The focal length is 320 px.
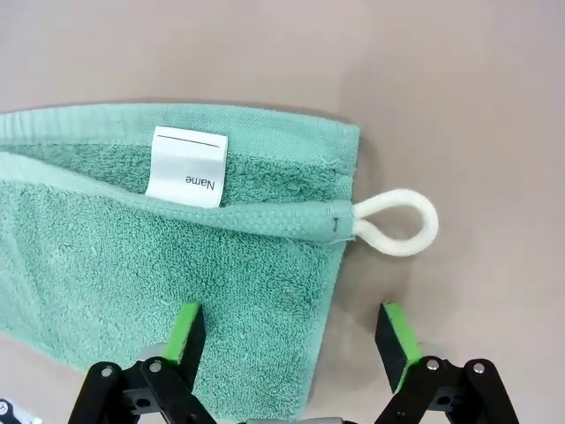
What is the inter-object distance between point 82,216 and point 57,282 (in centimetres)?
5.6

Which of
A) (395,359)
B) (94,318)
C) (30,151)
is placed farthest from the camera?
(94,318)

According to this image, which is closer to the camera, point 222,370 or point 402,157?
point 402,157

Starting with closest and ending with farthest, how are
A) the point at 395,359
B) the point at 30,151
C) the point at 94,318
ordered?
the point at 395,359, the point at 30,151, the point at 94,318

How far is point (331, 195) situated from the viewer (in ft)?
0.387

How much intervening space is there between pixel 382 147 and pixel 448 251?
55 millimetres

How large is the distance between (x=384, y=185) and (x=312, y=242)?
0.036 meters

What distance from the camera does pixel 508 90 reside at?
9.7cm

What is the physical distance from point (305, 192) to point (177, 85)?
0.065 m

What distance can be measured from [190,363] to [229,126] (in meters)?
0.088

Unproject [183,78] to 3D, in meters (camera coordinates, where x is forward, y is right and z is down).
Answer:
(0.112, -0.039, -0.054)

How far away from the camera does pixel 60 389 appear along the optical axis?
0.238 m

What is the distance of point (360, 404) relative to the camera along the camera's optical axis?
173 mm

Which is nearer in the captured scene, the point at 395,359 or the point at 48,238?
the point at 395,359

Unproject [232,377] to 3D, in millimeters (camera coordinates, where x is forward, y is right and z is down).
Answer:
(160, -28, 88)

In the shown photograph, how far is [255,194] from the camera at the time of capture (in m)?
0.122

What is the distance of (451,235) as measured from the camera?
0.124 metres

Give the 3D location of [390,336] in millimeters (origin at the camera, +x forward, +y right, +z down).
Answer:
(112, 41, 45)

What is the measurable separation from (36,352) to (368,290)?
0.295m

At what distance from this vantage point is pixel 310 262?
0.423 ft

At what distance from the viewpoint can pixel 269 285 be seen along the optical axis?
135 mm

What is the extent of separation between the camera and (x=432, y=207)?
11.3 cm

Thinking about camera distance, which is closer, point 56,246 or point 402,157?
point 402,157
